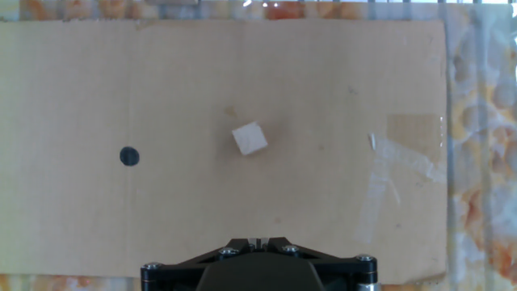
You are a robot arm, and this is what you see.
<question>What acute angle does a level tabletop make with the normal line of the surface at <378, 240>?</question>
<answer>90 deg</answer>
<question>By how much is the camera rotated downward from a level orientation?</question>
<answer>87 deg</answer>
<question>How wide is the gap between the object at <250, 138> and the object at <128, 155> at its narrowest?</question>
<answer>0.112 m</answer>
